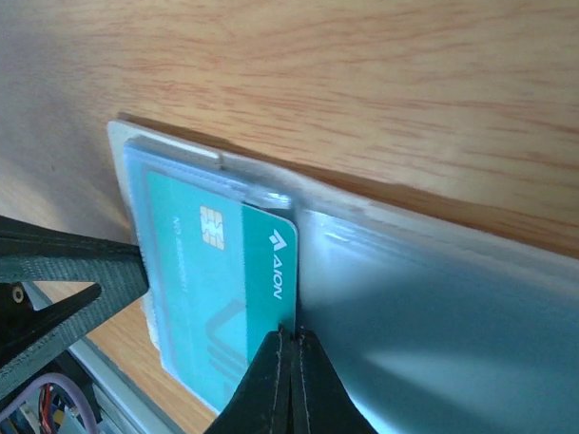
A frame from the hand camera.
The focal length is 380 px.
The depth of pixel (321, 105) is 7.5cm.
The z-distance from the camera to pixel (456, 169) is 6.3cm.
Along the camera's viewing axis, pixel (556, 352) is 6.1cm out.
